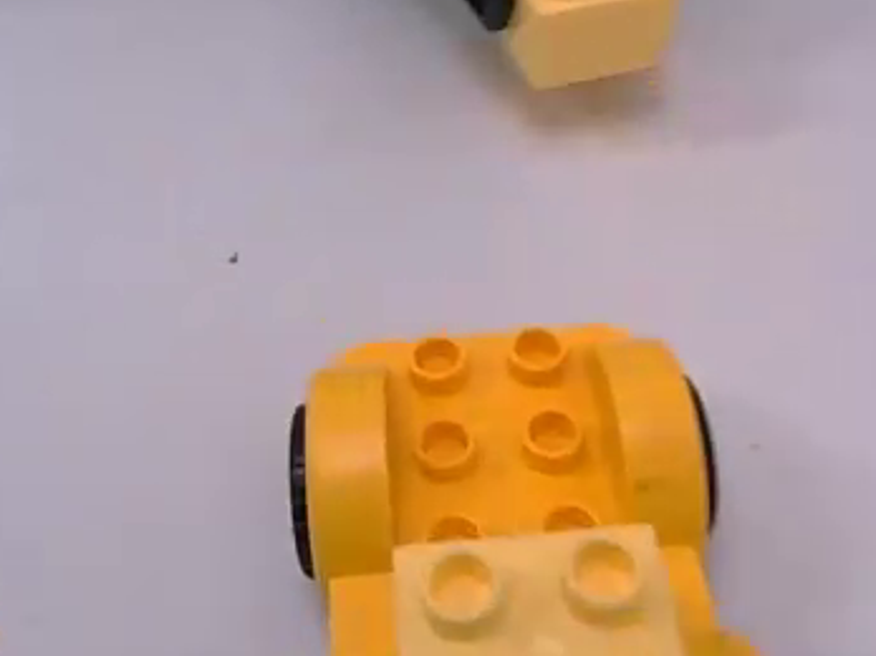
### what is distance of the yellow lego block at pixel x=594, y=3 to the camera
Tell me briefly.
Maybe 204 millimeters.

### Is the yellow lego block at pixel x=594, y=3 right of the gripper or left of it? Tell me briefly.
right

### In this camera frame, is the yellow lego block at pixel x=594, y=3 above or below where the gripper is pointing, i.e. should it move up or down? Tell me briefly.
Up, in the image.

